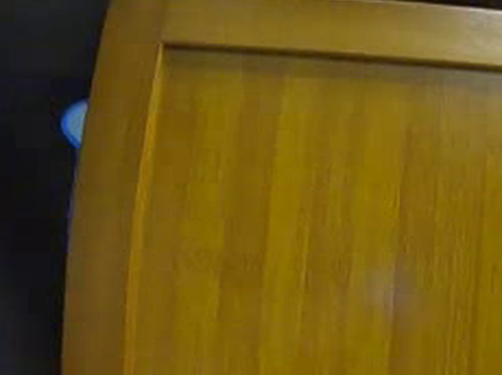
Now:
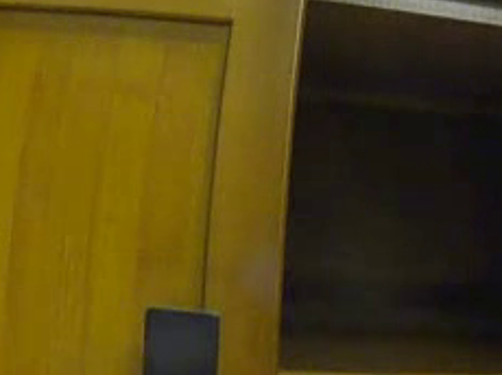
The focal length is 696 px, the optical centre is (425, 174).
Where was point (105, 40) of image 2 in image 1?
[478, 94]
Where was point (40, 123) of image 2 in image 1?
[419, 175]
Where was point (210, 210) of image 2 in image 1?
out of view
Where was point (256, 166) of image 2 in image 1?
out of view
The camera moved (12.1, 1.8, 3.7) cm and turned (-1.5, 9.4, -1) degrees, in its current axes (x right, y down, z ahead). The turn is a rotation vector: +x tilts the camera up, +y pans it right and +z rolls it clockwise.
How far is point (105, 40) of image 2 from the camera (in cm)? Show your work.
Same point in image 1: (478, 94)
Lens distortion: too large to triangulate
Depth ≈ 29.6 cm
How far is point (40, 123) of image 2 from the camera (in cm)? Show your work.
Same point in image 1: (419, 175)
Lens distortion: too large to triangulate
Depth ≈ 28.5 cm
